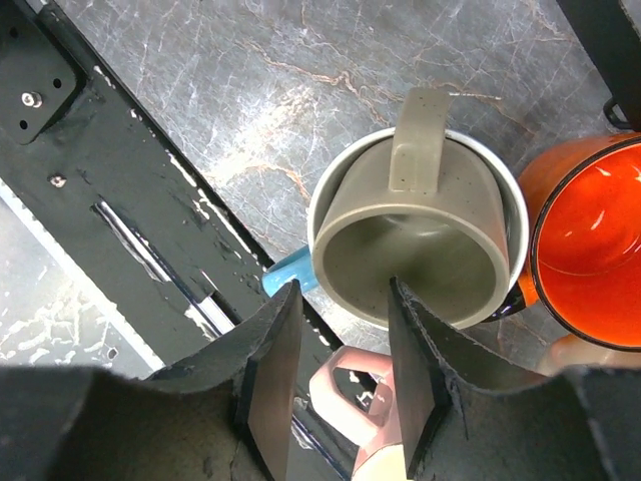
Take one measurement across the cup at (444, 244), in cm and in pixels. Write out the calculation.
Real size ~ 7.7 cm
Opposite edges: (323, 173), (513, 284)
Size in pixels = sqrt((513 - 323)**2 + (284 - 173)**2) = 220 px
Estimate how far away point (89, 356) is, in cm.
33.3
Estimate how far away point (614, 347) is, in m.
0.18
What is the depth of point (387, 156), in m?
0.14
